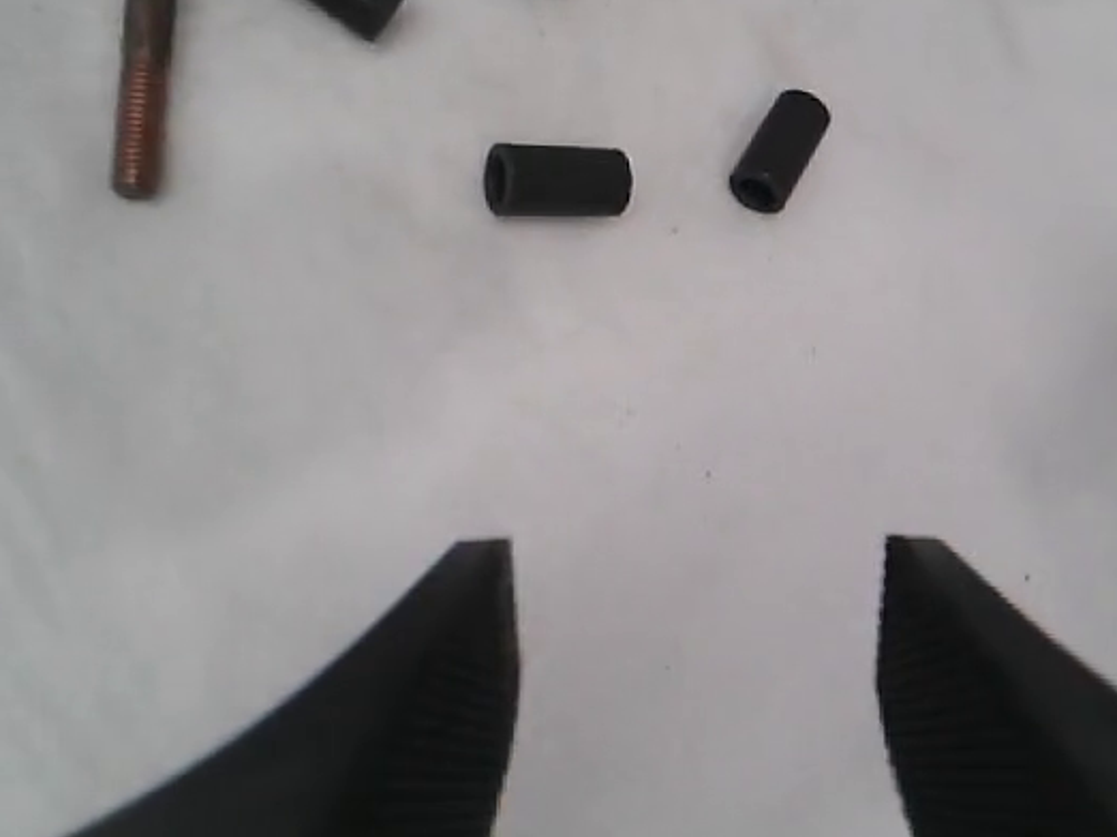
Please tell me how long the sleeves is. A rough figure will do.
0.04 m
Find the depth of the sleeves. A rough figure will do.
0.26 m
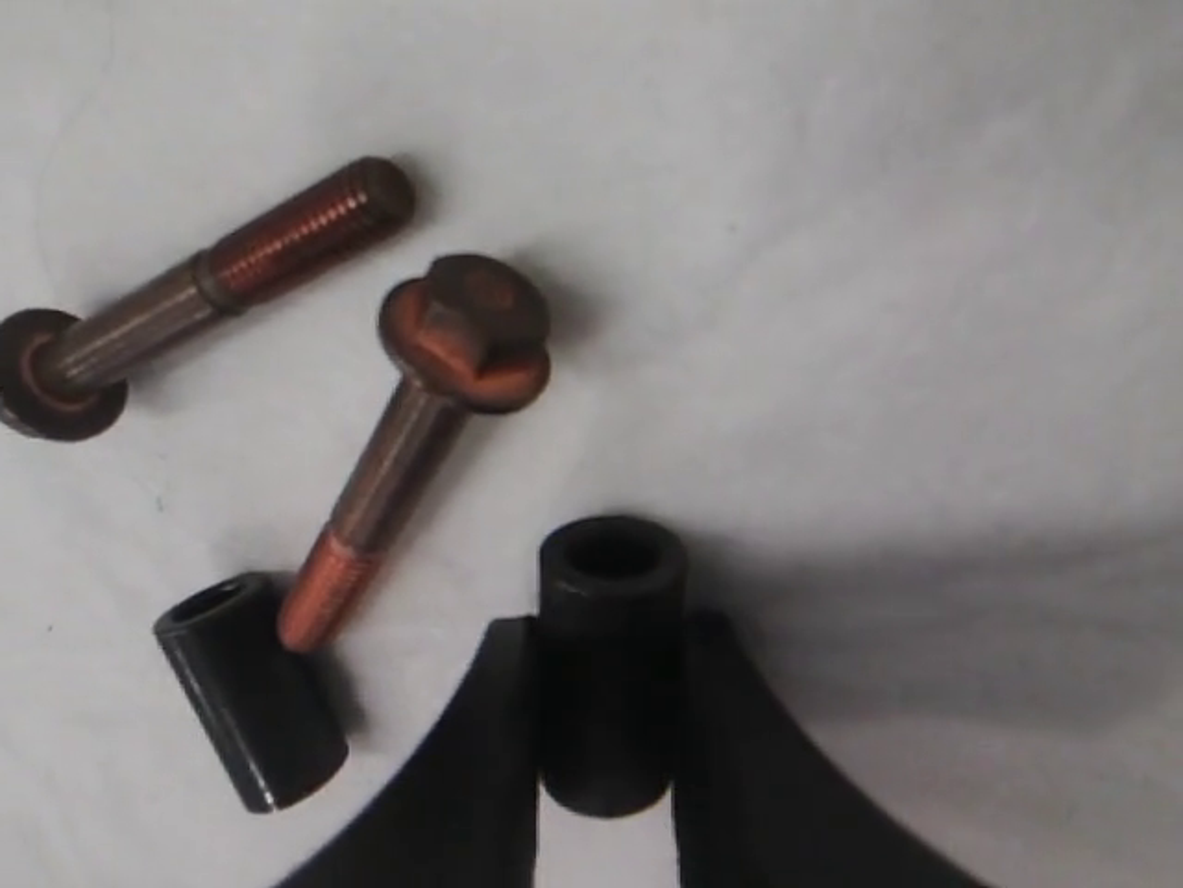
Please tell me how long the black sleeve is. A rough figure will do.
0.03 m
Find the depth of the copper-coloured bolt. A rough figure will do.
0.10 m
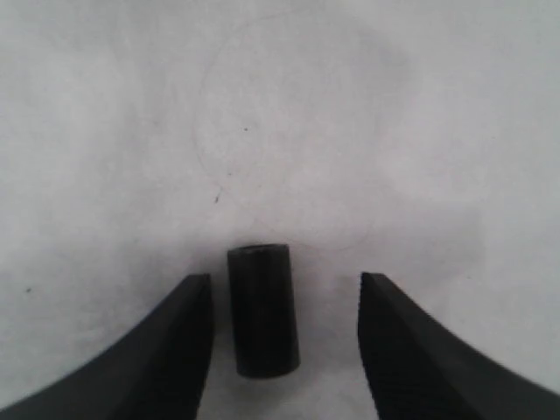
Please tell me how long the short black round sleeve is. A rough figure will do.
0.03 m
Find the depth of the short black round sleeve. A rough figure will do.
0.11 m
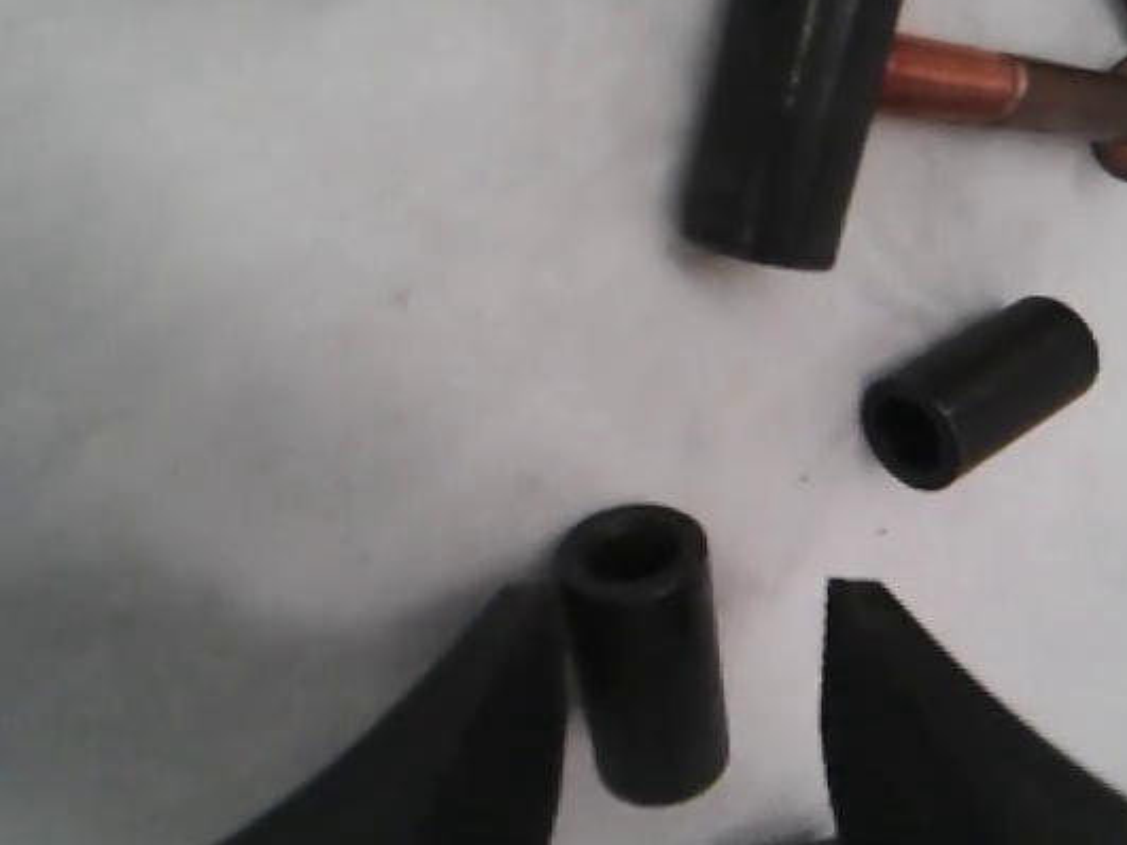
Find the depth of the black sleeve. A rough figure will do.
0.11 m
